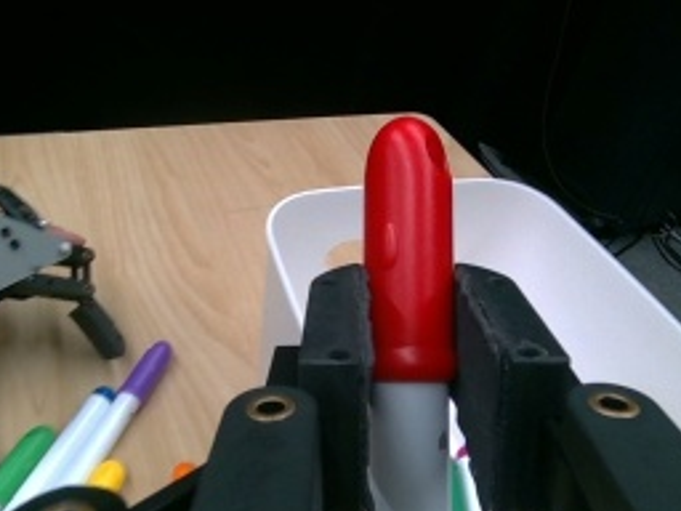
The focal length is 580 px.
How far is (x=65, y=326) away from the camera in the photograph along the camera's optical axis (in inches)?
15.61

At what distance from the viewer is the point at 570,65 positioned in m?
1.53

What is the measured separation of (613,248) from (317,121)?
4.470 feet

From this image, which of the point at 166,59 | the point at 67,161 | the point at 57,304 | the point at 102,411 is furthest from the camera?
the point at 166,59

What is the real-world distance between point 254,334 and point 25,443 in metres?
0.16

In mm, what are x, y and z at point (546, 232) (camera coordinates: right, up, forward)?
(126, 14, 348)

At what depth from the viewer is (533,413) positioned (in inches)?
2.91

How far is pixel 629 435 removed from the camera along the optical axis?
0.06 m

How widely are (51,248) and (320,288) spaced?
247 mm

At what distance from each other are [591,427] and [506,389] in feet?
0.04

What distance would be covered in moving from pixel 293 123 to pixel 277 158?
76mm

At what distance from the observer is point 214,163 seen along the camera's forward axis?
0.57m

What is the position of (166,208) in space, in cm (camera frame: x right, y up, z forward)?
(-15.0, 4.0, 50.7)

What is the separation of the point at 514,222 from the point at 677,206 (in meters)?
1.68

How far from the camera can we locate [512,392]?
73 millimetres

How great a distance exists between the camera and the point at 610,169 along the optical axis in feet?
5.20

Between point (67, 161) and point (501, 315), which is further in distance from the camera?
point (67, 161)

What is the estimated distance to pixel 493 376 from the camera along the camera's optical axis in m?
0.08

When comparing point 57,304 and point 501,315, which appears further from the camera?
point 57,304

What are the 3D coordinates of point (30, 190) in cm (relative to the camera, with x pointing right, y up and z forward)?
(-26.0, 5.5, 49.5)

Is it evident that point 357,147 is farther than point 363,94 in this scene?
No

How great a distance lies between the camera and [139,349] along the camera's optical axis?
393 millimetres

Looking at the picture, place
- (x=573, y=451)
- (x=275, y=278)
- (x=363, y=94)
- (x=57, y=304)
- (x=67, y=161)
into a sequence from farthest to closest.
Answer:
1. (x=363, y=94)
2. (x=67, y=161)
3. (x=57, y=304)
4. (x=275, y=278)
5. (x=573, y=451)
